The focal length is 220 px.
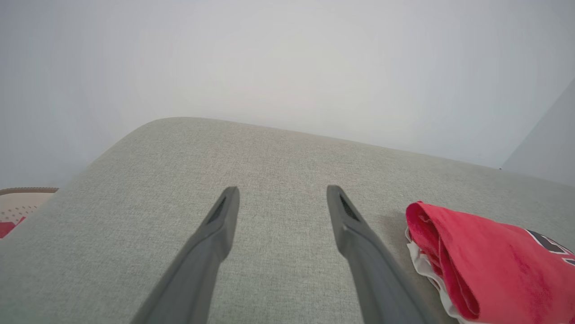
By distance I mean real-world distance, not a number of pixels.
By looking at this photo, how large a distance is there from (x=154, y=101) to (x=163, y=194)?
0.42 metres

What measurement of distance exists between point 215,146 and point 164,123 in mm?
141

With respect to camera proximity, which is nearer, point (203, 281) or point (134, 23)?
point (203, 281)

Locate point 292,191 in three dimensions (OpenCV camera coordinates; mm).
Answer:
(13, 49, 285)

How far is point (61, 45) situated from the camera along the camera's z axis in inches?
19.38

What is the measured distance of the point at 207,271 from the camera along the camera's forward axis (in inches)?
2.57

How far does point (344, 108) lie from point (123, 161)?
1.644 ft

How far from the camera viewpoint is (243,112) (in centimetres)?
59.5

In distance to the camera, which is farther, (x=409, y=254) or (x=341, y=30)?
(x=341, y=30)

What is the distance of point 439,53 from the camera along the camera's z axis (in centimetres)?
50.0

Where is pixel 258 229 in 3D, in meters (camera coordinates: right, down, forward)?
(-0.026, 0.081, 0.235)

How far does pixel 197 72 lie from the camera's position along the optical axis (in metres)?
0.54

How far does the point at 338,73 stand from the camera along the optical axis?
53.3cm

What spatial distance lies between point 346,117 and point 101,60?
64.0 centimetres

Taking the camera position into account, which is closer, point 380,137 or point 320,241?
point 320,241

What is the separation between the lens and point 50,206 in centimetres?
23.2

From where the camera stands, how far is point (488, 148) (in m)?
0.64
